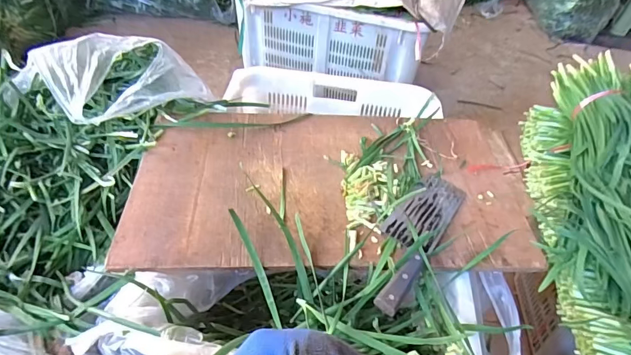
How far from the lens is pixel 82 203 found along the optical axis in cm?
68.5

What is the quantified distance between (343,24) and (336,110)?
1.305ft

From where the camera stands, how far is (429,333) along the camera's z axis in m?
0.58

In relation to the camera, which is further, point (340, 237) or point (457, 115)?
point (457, 115)

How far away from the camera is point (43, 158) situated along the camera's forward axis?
725mm

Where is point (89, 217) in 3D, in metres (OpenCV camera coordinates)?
(-0.373, 0.065, 0.665)

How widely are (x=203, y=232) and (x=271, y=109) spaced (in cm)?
48.7

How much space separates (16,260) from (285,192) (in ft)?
1.34

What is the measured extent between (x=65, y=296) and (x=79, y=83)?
347 mm

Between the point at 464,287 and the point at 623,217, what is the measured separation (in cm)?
21.5

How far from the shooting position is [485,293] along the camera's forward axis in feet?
2.05

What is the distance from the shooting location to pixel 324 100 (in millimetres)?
1010

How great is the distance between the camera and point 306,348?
22.4cm

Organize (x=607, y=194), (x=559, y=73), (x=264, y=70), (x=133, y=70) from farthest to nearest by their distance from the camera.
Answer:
(x=264, y=70), (x=133, y=70), (x=559, y=73), (x=607, y=194)

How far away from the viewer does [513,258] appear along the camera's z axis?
0.62 meters

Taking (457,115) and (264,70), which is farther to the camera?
(457,115)

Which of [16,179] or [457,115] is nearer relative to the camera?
[16,179]

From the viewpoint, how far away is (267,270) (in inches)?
22.89

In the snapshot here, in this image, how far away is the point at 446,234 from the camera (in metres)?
0.64

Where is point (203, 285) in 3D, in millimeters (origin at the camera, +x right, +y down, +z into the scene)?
(-169, 162, 612)

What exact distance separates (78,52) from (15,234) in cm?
33.0

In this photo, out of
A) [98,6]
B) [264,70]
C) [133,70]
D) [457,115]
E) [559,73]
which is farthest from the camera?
[98,6]

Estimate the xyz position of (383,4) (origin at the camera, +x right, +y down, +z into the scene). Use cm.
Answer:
(19.7, -50.3, 118.7)
